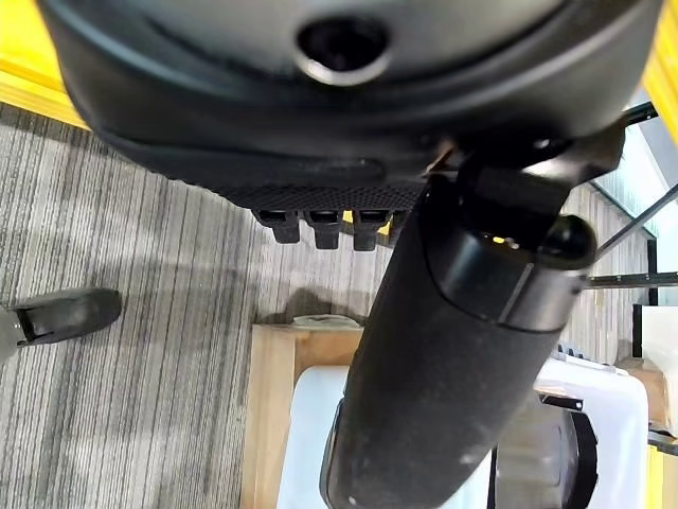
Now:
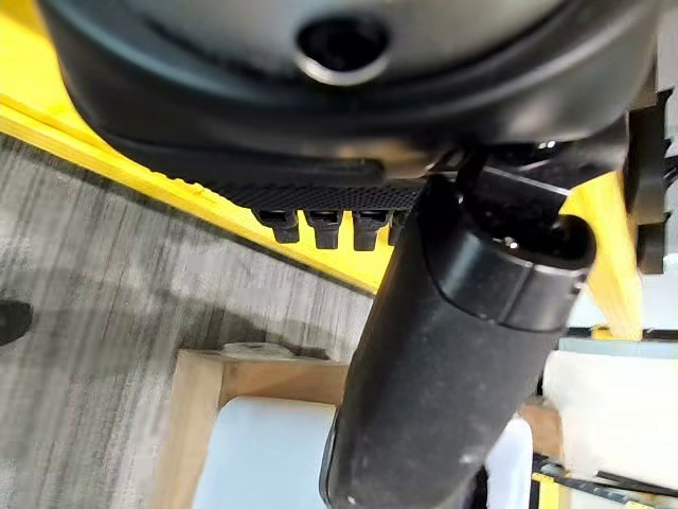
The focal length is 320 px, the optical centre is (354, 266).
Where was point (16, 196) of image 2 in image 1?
[90, 191]
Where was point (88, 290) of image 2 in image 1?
[166, 273]
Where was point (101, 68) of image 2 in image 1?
on the gripper
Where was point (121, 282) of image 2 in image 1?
[193, 264]
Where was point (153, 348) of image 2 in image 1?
[229, 324]
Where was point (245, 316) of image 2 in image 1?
[309, 289]
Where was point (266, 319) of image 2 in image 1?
[330, 292]
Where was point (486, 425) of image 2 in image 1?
on the gripper
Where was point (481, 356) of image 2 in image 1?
on the gripper
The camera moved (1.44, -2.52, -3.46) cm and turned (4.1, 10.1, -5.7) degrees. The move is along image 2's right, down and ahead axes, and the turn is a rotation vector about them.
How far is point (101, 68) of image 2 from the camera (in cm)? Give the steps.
Match in image 1: it moves with the camera, so can't triangulate
Depth ~ 4.8 cm
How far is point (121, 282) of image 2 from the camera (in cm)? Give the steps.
Match in image 1: (193, 264)
Lens distortion: small
Without the rotation = (193, 264) rotated by (-4.1, -10.1, 5.7) degrees = (115, 267)
Disparity in y = 267 - 282 = -15 px
Pixels from centre = 267 - 266 = 1 px
Depth = (focal length * move down - pixels from centre * move ahead) / disparity = (320 * (-2.52) - 1 * (-3.46)) / (-15) = (-806.4 - (-3.46)) / (-15) = -802.94 / (-15) = 53.5 cm
